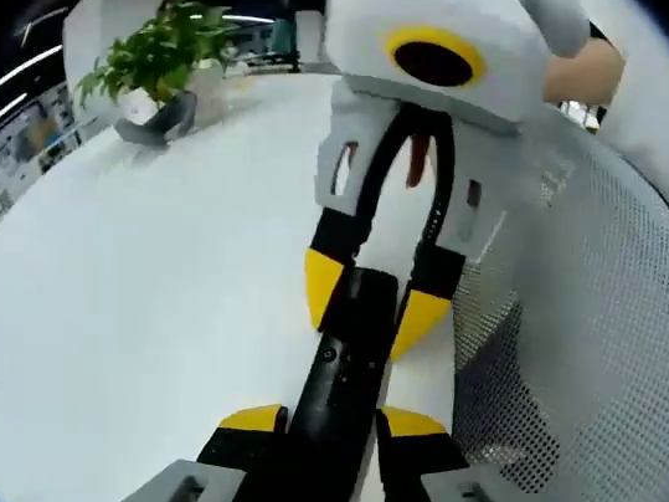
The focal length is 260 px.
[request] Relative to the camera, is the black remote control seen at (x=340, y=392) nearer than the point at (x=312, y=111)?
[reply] yep
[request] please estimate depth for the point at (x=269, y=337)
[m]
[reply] Estimated at 0.149 m.
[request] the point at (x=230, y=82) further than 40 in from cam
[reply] nope
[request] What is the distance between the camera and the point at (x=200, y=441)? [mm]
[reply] It's about 97 mm away.
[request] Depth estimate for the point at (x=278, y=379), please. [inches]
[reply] The depth is 5.1 in.
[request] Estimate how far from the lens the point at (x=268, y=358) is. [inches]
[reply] Close to 5.5 in.
